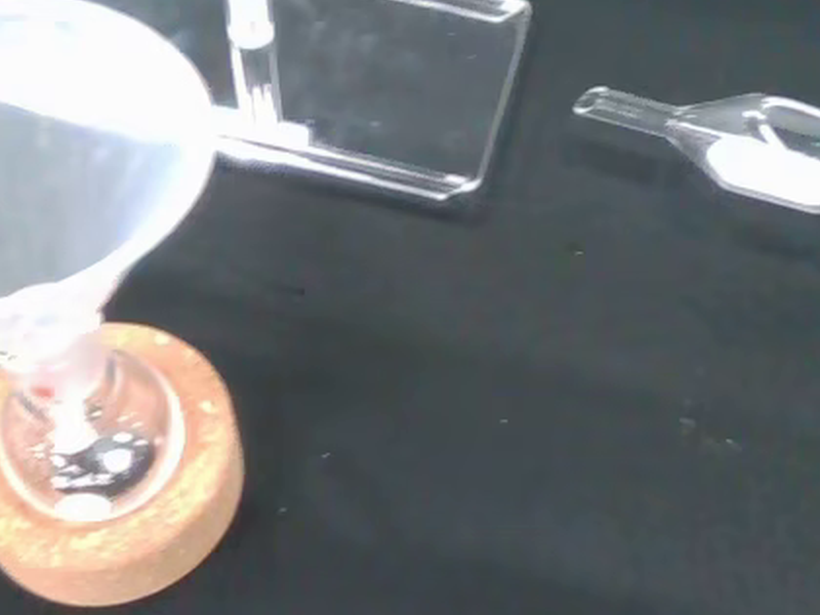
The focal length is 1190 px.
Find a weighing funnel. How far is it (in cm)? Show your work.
Location: (762, 149)
Opposite edges: (713, 179), (737, 97)
Apparent size = √((737 - 713)² + (179 - 97)²) = 85 px
Actual size ≈ 3.0 cm
Depth = focal length × actual size / apparent size = 1190 × 3.0 / 85 = 42.0 cm
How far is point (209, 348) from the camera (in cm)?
39.4
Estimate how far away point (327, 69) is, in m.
0.456
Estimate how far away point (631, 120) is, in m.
0.451
